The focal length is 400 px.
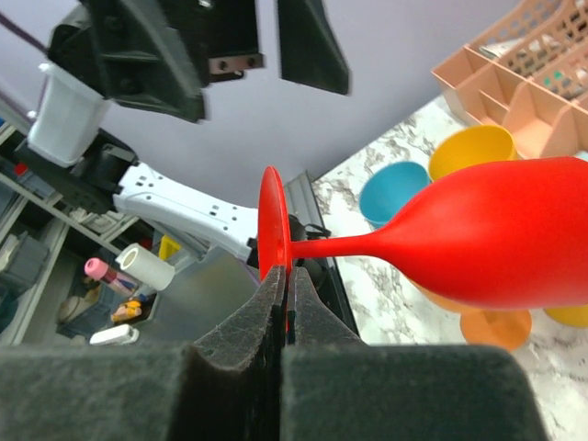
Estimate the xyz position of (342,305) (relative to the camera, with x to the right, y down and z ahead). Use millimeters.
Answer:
(71, 125, 584)

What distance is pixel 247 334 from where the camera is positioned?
0.274 feet

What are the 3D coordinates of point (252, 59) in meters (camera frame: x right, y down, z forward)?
(-0.027, -0.106, 0.263)

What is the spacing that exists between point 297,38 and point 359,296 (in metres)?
0.421

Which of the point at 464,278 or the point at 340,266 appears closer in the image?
the point at 464,278

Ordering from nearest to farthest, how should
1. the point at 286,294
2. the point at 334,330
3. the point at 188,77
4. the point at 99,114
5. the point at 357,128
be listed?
the point at 334,330 < the point at 286,294 < the point at 188,77 < the point at 99,114 < the point at 357,128

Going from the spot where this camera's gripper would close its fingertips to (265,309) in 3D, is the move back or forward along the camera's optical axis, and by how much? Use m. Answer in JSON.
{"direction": "back", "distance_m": 0.050}

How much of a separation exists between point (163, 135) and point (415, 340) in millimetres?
569

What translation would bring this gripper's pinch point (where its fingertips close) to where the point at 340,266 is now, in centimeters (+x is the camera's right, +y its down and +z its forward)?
(7.5, 5.4, 48.7)

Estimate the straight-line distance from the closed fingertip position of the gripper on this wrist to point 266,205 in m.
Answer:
0.044

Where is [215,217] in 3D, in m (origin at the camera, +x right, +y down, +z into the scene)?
(-0.104, -0.004, 0.536)

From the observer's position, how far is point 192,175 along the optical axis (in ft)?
2.686

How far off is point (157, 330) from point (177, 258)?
18.7 centimetres

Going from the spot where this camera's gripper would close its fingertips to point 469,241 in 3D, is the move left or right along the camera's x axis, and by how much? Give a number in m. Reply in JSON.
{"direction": "right", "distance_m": 0.079}

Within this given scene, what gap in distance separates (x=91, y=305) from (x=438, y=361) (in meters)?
2.818

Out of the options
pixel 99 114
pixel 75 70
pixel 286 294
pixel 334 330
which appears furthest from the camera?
pixel 99 114

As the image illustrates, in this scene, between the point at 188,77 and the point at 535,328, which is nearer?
the point at 188,77

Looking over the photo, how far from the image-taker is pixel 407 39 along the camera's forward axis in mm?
703

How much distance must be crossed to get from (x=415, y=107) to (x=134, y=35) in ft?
2.227

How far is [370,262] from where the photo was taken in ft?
1.978

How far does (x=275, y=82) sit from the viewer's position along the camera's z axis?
0.721 metres

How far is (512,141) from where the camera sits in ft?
1.180

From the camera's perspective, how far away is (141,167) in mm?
548

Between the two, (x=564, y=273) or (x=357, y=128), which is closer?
(x=564, y=273)

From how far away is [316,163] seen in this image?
33.02 inches

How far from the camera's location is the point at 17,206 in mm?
2246

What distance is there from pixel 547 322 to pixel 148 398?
47.5cm
